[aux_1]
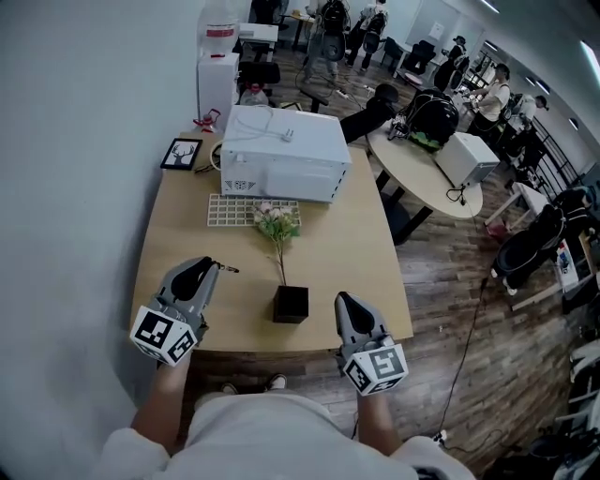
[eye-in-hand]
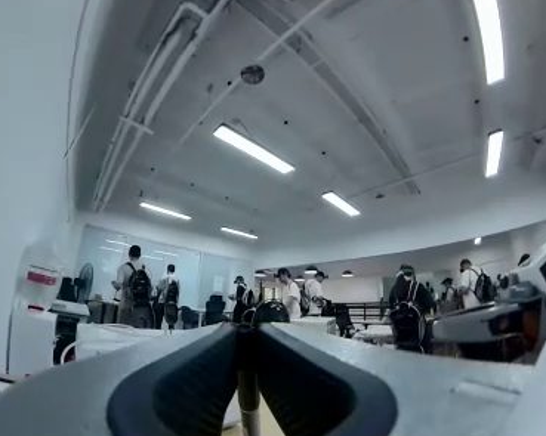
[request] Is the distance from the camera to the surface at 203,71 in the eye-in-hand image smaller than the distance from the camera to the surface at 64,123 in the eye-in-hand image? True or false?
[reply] false
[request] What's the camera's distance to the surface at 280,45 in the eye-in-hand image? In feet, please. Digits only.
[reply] 7.1
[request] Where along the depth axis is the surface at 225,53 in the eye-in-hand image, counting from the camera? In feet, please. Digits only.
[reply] 7.3
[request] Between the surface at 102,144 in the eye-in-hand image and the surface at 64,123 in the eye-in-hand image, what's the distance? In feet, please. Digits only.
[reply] 8.8
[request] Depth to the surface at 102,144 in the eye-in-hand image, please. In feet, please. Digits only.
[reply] 10.4
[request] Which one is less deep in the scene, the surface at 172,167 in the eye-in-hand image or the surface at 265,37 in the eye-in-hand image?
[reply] surface at 265,37 in the eye-in-hand image
